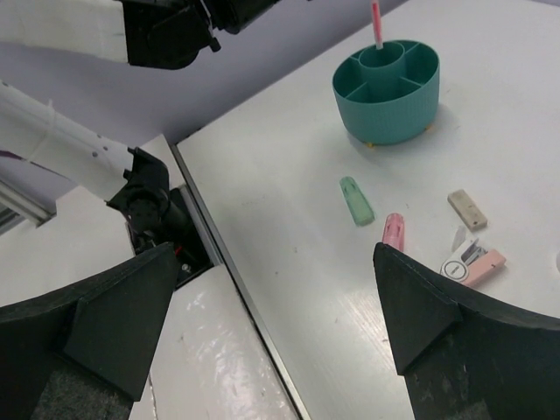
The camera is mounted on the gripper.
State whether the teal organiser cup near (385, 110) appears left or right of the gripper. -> My answer: right.
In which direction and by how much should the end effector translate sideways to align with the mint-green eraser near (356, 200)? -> It's 99 millimetres to the right.
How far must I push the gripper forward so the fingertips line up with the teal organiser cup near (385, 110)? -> Something like 311 millimetres.
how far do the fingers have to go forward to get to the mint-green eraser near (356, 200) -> Roughly 231 millimetres.
